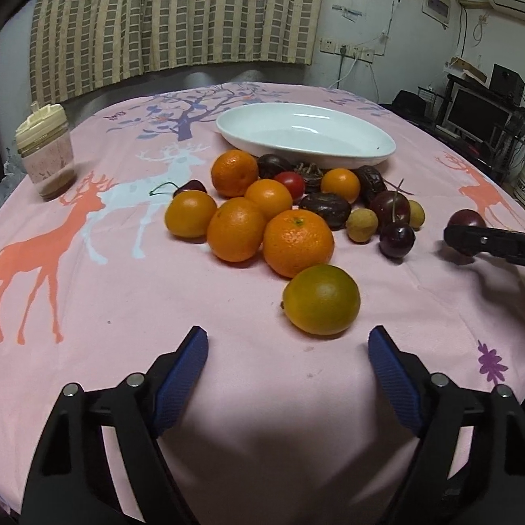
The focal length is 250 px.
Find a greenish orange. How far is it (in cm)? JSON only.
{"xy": [322, 300], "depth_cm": 11.8}
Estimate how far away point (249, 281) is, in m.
0.156
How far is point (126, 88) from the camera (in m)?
0.763
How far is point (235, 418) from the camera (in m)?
0.094
